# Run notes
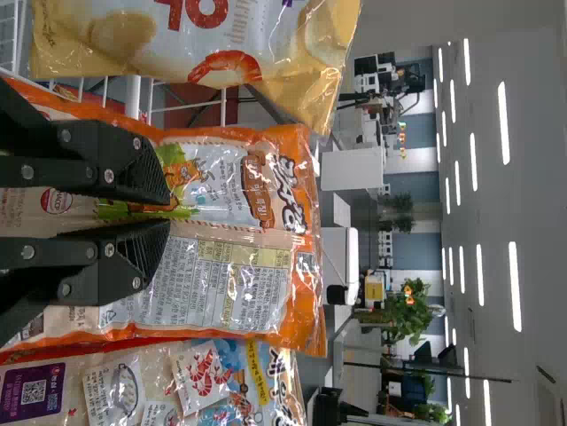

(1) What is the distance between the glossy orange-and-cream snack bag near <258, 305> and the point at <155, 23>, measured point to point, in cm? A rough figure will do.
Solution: 19 centimetres
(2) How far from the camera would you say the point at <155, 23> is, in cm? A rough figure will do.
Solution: 22 centimetres
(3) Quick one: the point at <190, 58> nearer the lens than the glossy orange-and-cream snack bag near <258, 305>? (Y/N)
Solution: N
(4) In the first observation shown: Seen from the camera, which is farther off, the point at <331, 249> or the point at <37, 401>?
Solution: The point at <331, 249>
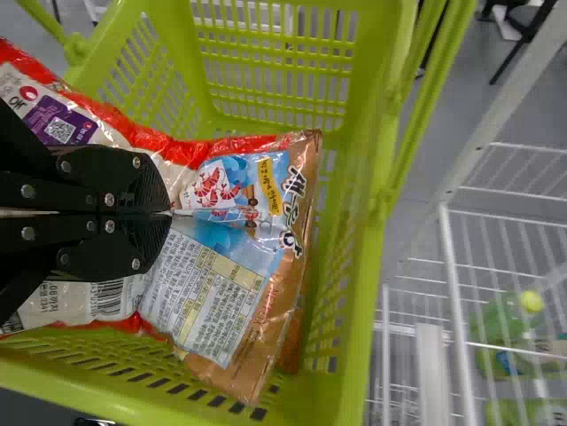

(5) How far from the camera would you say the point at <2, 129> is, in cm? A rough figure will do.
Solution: 9 centimetres
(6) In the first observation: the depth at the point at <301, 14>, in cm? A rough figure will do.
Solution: 24 centimetres
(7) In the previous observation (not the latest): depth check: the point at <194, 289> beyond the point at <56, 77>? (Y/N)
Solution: N
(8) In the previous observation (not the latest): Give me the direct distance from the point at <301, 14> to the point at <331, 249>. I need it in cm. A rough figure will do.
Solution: 299 centimetres
